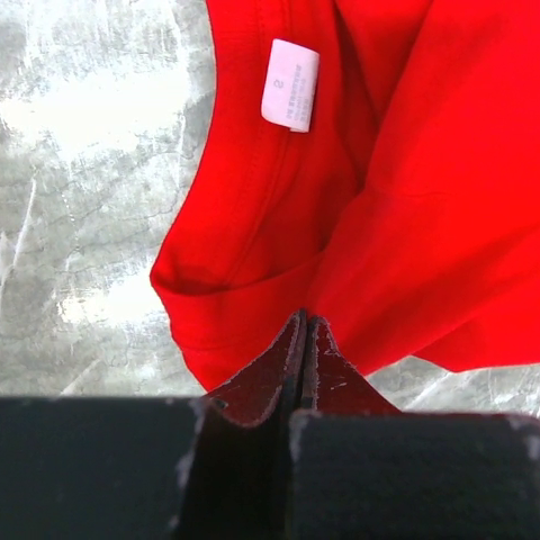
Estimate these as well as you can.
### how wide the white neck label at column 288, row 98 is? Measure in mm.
16 millimetres

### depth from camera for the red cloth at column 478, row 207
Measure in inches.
6.6 inches

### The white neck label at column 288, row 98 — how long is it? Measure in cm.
2.6 centimetres

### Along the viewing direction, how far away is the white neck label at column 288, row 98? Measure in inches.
5.8 inches

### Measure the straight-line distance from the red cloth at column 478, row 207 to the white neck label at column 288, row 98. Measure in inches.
3.2 inches

